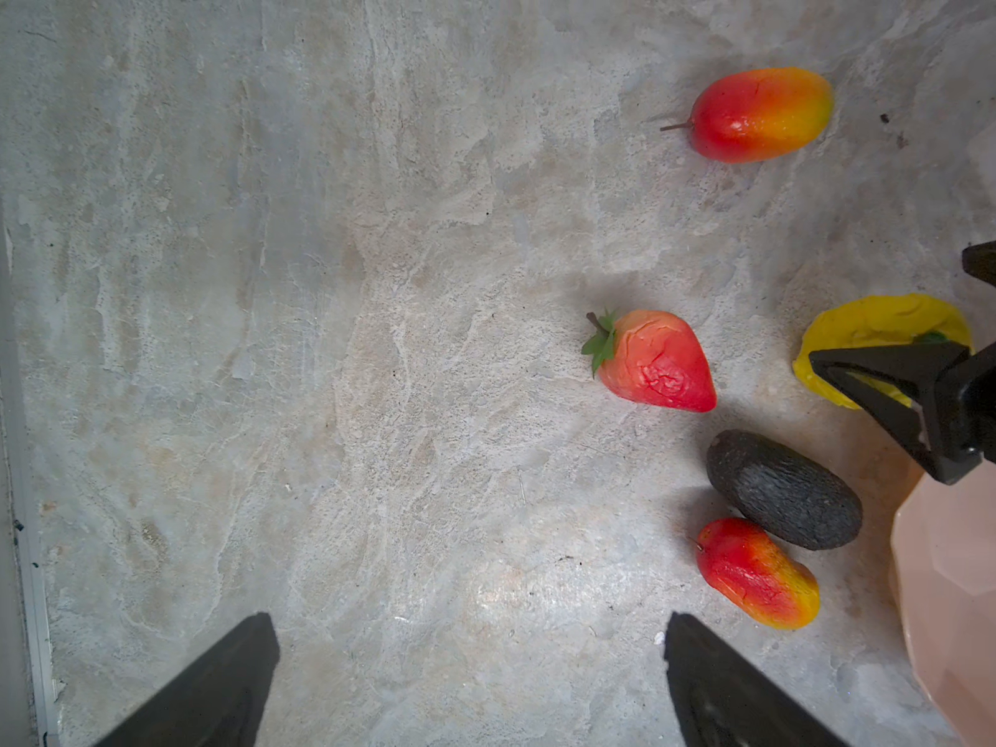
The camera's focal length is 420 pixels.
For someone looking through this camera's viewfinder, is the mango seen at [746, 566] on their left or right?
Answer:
right
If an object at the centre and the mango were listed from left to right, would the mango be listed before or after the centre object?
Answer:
after
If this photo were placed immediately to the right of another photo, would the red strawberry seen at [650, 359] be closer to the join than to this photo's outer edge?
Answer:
no
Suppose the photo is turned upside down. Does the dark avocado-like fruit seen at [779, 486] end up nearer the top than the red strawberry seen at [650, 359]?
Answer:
yes
